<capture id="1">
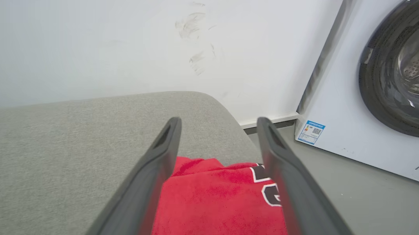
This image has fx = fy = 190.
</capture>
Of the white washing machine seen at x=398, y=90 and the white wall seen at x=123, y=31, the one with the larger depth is the white washing machine.
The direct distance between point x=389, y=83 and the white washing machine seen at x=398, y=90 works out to 0.034 m.
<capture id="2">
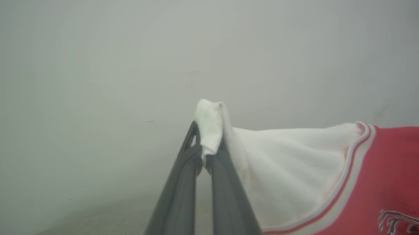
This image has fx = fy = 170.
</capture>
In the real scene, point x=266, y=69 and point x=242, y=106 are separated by 0.120 m, point to point.
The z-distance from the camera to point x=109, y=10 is 0.369 m.
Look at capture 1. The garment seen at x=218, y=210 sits 0.199 m from the camera.
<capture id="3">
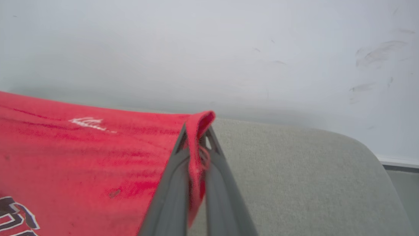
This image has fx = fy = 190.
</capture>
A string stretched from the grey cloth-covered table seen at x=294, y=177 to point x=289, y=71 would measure 0.247 m.
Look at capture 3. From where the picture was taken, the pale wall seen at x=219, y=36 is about 0.395 m away.
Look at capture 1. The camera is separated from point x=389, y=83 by 0.589 m.
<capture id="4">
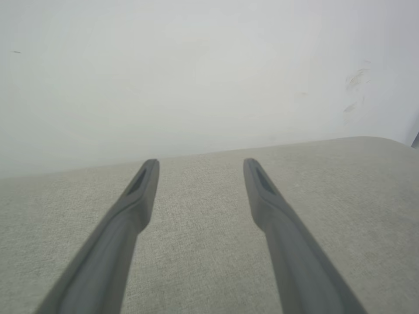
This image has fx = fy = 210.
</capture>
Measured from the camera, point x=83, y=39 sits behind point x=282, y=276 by 0.310 m.
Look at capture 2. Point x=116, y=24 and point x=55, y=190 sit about 0.444 m from each other.
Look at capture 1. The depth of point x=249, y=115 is 0.778 m.
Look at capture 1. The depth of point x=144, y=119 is 0.335 m.
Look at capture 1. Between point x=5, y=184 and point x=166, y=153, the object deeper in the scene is point x=5, y=184.
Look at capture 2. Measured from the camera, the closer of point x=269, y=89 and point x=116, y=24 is point x=116, y=24.
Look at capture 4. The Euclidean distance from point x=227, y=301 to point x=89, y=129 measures 0.429 m.
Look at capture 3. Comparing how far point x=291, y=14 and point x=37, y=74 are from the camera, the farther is point x=37, y=74.
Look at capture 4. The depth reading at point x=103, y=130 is 0.464 m.
